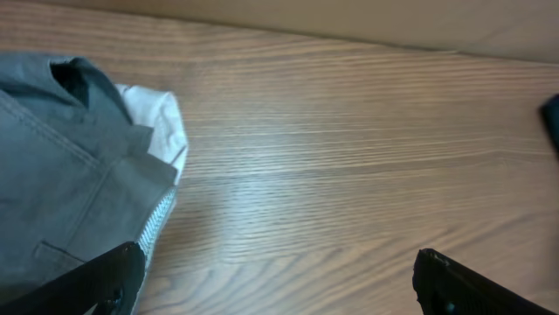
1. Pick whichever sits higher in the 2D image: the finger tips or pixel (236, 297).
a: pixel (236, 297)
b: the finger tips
b
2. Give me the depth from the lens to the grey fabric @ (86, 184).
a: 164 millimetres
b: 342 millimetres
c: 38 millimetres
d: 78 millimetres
a
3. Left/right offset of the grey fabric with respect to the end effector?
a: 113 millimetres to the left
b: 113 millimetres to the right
a
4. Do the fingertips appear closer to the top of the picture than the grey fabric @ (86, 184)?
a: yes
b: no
b
